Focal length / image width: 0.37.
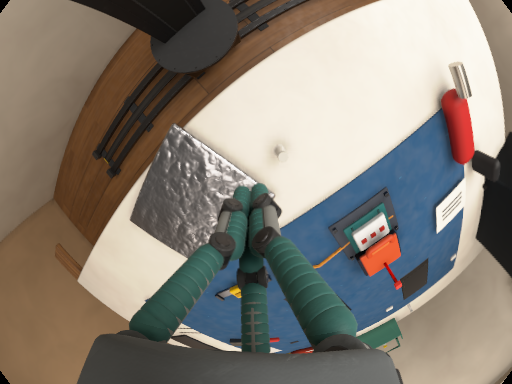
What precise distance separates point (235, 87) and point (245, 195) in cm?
24.9

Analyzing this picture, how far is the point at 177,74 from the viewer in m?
0.899

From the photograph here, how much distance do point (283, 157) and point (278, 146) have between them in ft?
0.153

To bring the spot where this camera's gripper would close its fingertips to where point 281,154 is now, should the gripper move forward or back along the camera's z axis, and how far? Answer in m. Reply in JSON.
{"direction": "forward", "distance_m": 0.141}

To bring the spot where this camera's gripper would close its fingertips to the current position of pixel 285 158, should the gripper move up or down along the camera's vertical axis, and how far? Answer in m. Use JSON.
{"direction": "up", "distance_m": 0.065}

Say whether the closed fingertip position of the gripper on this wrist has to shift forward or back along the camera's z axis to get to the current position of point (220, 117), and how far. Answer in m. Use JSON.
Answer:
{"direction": "forward", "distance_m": 0.165}

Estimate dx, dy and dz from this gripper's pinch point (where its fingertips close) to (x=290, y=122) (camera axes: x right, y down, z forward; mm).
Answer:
(69, -140, 169)

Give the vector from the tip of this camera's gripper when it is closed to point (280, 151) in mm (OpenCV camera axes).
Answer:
(46, -77, 147)

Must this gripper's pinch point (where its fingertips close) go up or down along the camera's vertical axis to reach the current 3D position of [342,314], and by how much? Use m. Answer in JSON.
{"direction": "down", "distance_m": 0.026}

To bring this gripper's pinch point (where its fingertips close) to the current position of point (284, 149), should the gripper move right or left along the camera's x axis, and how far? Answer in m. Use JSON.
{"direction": "right", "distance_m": 0.057}

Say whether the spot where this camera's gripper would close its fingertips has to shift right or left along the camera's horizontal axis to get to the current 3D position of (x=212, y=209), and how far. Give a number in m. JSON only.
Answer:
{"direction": "left", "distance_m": 0.091}

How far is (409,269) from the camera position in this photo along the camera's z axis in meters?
0.537

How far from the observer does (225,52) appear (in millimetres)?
664

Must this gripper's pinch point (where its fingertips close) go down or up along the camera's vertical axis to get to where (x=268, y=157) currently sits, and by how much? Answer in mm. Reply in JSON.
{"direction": "up", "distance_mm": 76}

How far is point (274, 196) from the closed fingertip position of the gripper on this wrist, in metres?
0.227

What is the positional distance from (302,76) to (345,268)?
530mm

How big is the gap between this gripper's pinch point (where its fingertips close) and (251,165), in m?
0.216

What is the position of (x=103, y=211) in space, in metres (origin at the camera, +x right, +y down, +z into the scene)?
(-1.406, 0.180, 1.330)

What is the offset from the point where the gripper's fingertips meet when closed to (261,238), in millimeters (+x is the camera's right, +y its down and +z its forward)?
(7, 15, -74)

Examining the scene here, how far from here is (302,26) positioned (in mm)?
768
